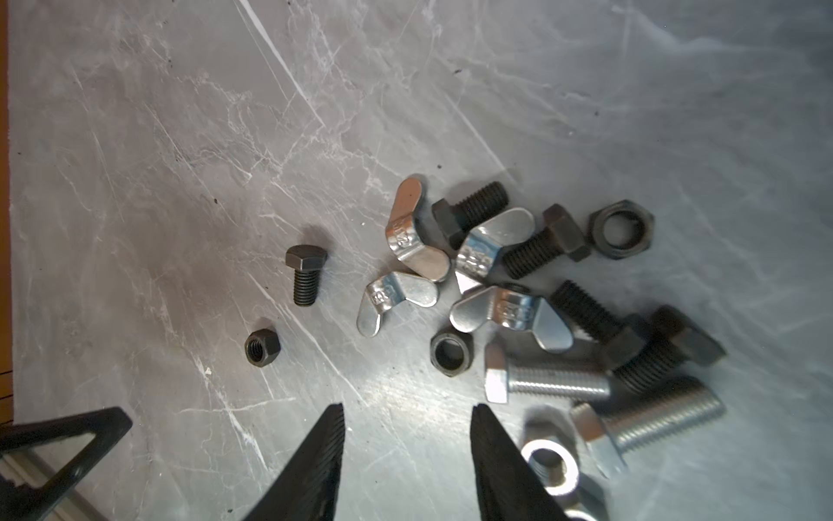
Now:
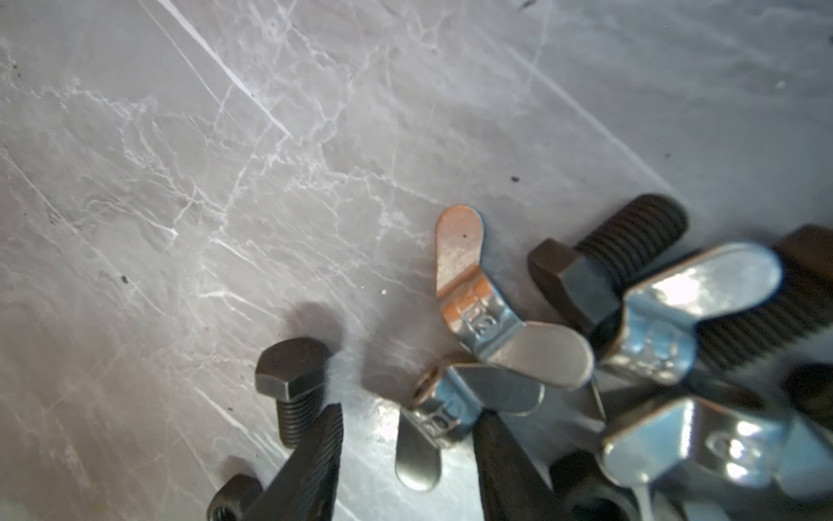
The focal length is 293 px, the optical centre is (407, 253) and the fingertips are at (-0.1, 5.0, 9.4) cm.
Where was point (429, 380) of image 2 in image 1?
[379, 276]
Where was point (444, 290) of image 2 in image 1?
[390, 223]
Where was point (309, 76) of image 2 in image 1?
[340, 93]
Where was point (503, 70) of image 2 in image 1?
[440, 106]
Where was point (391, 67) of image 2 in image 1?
[384, 95]
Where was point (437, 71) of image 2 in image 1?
[408, 101]
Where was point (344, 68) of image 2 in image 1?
[359, 92]
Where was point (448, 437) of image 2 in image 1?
[384, 307]
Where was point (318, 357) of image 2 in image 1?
[320, 254]
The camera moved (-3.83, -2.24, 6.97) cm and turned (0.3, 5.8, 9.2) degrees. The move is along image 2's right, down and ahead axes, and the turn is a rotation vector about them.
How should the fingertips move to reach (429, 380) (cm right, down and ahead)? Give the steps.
Same point in image 1: (379, 276)
Lens distortion: small
Corrected for the turn = (379, 276) rotated by (-0.3, -5.8, -9.2) degrees = (353, 285)
Disparity in y = 285 - 380 = -95 px
Pixels from centre = 285 - 253 = 32 px
Depth = (focal length · move down - pixels from centre · move ahead) / disparity = (293 · (-2.24) - 32 · 6.97) / (-95) = (-656.32 - 223.04) / (-95) = -879.36 / (-95) = 9.3 cm
Right of the camera ≈ 0.7 cm
Down from the camera ≈ 3.8 cm
Offset = (right, down, depth) - fingertips = (0.7, 3.8, 9.3) - (-0.1, 5.0, 9.4) = (0.8, -1.2, -0.1) cm
Would the fingertips close on that exact spot? maybe
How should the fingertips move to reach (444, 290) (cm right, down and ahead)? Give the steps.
Same point in image 1: (390, 223)
Lens distortion: small
Corrected for the turn = (390, 223) rotated by (-0.3, -5.8, -9.2) degrees = (356, 230)
Disparity in x = 356 - 444 = -88 px
Pixels from centre = 356 - 407 = -51 px
Depth = (focal length · move right - pixels from centre · move ahead) / disparity = (293 · (-3.83) - (-51) · 6.97) / (-88) = (-1122.19 - (-355.47)) / (-88) = -766.72 / (-88) = 8.7 cm
Right of the camera = (x - centre x) · depth / focal length = (444 - 407) · 8.7 / 293 = 1.1 cm
Down from the camera = (y - centre y) · depth / focal length = (290 - 253) · 8.7 / 293 = 1.1 cm
Offset = (right, down, depth) - fingertips = (1.1, 1.1, 8.7) - (-0.1, 5.0, 9.4) = (1.2, -3.9, -0.7) cm
Would the fingertips close on that exact spot? no
